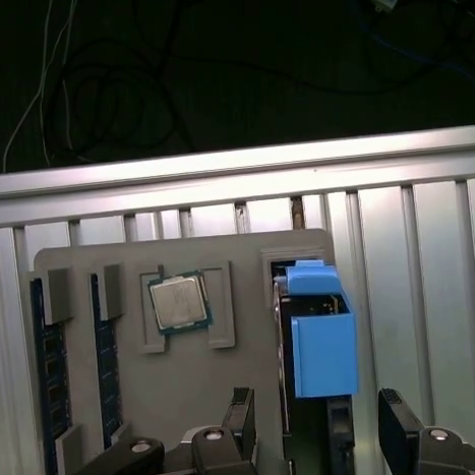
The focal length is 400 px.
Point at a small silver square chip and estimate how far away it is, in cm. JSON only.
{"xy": [178, 296], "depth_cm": 26.6}
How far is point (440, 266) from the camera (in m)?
0.290
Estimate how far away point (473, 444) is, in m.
0.292
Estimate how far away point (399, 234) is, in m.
0.289
